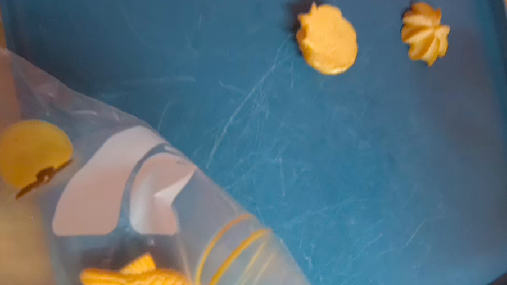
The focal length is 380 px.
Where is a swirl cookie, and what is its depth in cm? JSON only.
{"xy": [425, 33], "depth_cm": 27.2}
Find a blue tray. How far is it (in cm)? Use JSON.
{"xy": [372, 190], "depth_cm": 25.1}
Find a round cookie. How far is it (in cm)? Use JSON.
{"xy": [327, 39], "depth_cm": 22.6}
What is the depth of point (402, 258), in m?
0.257
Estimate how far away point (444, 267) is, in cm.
27.4
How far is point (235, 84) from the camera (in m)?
0.215
